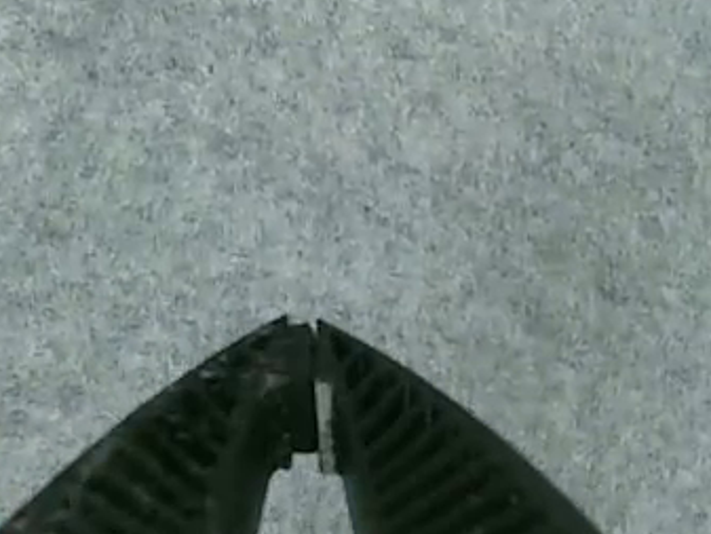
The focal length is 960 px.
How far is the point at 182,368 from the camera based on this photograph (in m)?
0.279

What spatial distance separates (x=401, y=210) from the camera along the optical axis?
1.018 feet

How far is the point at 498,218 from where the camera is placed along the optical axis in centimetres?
32.4

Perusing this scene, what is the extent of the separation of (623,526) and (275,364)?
240 mm

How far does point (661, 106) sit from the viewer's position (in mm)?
352

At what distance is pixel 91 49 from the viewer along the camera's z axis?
0.908ft

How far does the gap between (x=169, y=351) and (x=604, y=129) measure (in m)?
0.173

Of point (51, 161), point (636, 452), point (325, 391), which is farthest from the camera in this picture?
point (636, 452)

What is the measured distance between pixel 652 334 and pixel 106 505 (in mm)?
276

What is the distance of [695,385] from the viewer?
1.136ft

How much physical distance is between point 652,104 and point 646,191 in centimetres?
3.3

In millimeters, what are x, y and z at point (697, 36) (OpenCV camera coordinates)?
(128, -86, 361)

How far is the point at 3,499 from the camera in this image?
0.258 m

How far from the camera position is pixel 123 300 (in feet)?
0.902

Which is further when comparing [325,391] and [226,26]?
[226,26]

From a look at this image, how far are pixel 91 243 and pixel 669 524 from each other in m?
0.217

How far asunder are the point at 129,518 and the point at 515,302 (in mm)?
239

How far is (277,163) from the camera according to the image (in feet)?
0.971

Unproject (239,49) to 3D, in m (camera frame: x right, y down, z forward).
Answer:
(-0.036, -0.067, 0.294)

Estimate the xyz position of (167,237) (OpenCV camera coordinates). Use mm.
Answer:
(-56, -9, 281)

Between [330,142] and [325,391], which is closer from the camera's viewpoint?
[325,391]

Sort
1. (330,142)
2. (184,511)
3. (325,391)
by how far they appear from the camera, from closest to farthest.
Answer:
(184,511) < (325,391) < (330,142)

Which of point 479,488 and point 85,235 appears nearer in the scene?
point 479,488
